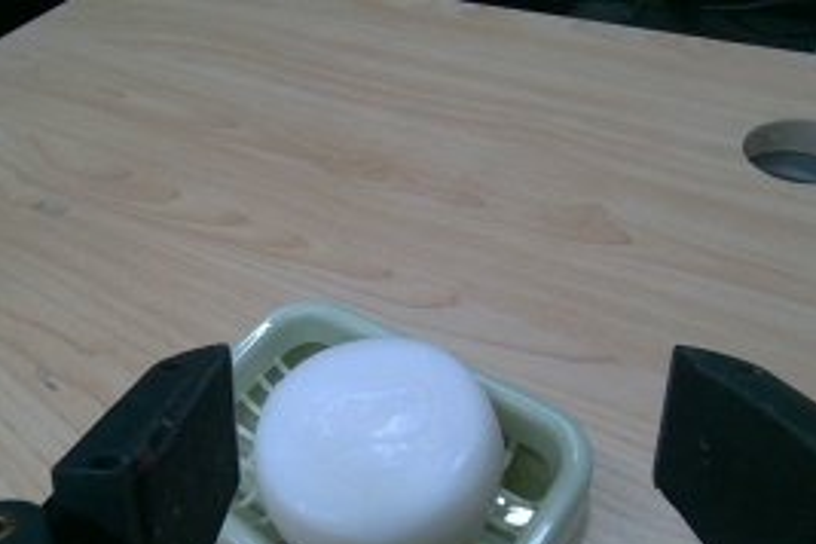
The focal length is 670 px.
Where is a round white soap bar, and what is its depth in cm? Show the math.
Position in the image: (377, 435)
Edge pixels: (260, 488), (499, 435)
Size in pixels = √((499 − 260)² + (488 − 435)²) = 245 px
Actual size ≈ 6.2 cm
Distance from the camera = focal length × actual size ÷ size in pixels = 670 × 6.2 ÷ 245 = 17.0 cm
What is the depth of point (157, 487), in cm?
7.2
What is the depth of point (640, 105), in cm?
33.3
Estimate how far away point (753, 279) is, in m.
0.252
